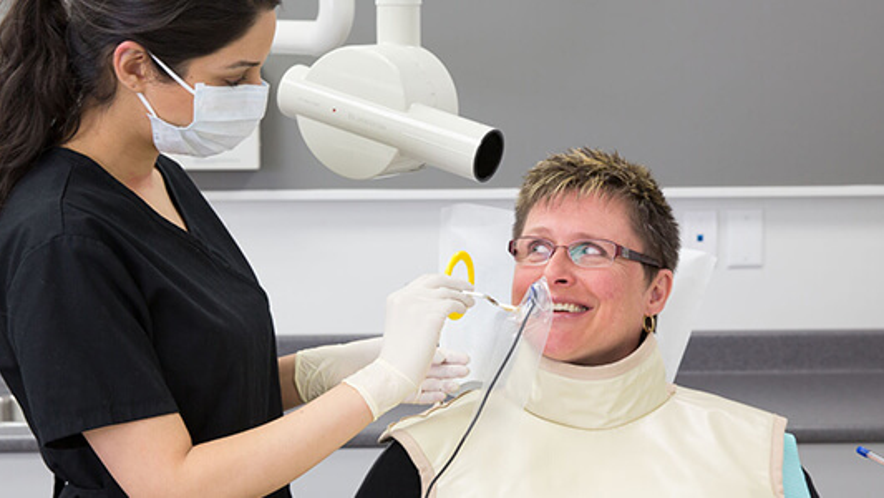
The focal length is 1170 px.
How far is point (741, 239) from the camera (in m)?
2.576
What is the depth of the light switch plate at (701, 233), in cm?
256.2
